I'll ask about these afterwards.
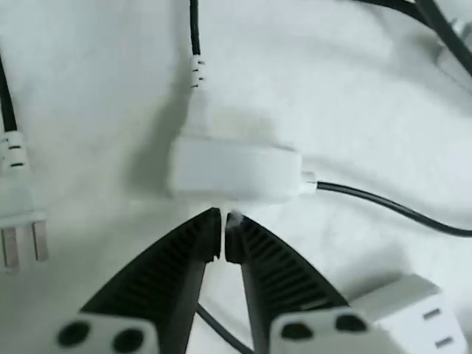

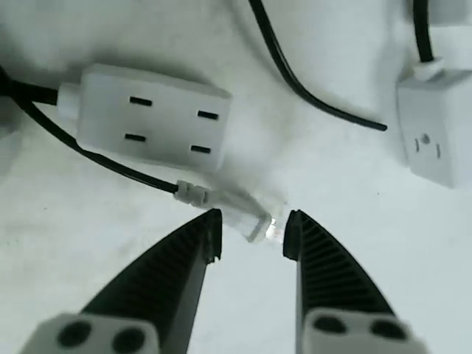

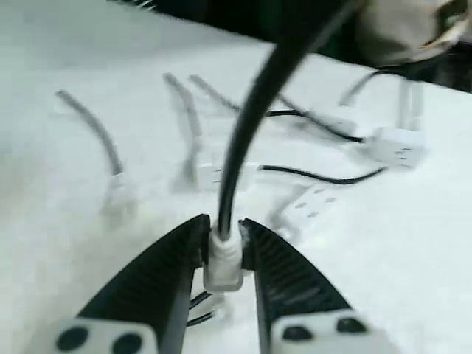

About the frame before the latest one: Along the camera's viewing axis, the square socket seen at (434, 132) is 155 mm out.
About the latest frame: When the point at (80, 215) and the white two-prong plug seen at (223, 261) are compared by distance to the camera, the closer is the white two-prong plug seen at (223, 261).
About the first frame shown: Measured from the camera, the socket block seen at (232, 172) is 122 mm away.
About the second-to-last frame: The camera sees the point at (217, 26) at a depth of 132 mm.
